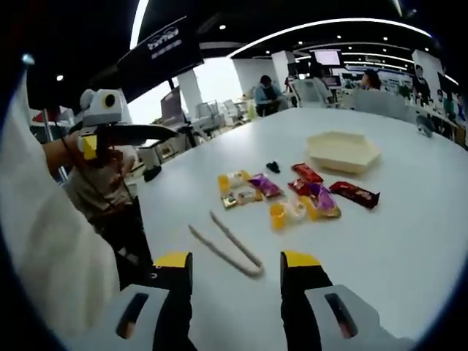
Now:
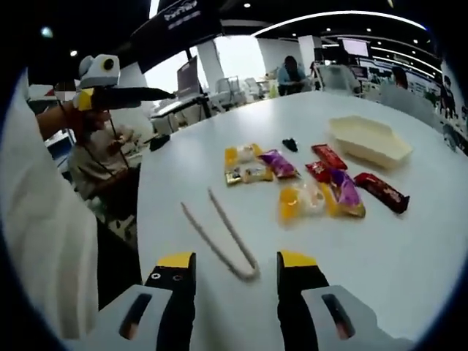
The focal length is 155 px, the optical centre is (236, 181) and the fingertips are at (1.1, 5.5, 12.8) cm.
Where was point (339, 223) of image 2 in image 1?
[319, 225]
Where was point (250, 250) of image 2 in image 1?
[254, 254]
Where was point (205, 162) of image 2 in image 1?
[199, 189]
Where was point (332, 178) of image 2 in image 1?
[310, 191]
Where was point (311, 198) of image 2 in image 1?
[294, 209]
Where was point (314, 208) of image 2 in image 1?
[297, 216]
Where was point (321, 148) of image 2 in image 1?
[299, 167]
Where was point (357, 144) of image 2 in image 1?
[330, 159]
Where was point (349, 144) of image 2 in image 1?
[322, 160]
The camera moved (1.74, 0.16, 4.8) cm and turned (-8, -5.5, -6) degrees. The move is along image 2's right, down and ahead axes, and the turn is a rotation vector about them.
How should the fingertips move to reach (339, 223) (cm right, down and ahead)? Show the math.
Same point in image 1: (319, 225)
Lens distortion: large, but it has little effect on this depth
Without the rotation = (319, 225) rotated by (8, 5.5, 6) degrees = (332, 213)
Shift in y = 213 - 223 = -10 px
Pixels from centre = 213 - 181 = 32 px
Depth = (focal length * move down - pixels from centre * move ahead) / shift = (155 * 0.16 - 32 * 4.8) / (-10) = (24.8 - 153.6) / (-10) = -128.8 / (-10) = 12.9 cm
Right of the camera ≈ 10.5 cm
Down from the camera ≈ 4.3 cm
From the fingertips = (right, down, depth) - fingertips = (10.5, 4.3, 12.9) - (1.1, 5.5, 12.8) = (9.4, -1.2, 0.1) cm
Between the fingers? no
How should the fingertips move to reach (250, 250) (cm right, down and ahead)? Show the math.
Same point in image 1: (254, 254)
Lens distortion: too large to triangulate
Depth ≈ 14.6 cm
Right of the camera ≈ 1.4 cm
Down from the camera ≈ 7.0 cm
From the fingertips = (right, down, depth) - fingertips = (1.4, 7.0, 14.6) - (1.1, 5.5, 12.8) = (0.3, 1.5, 1.8) cm
Between the fingers? no
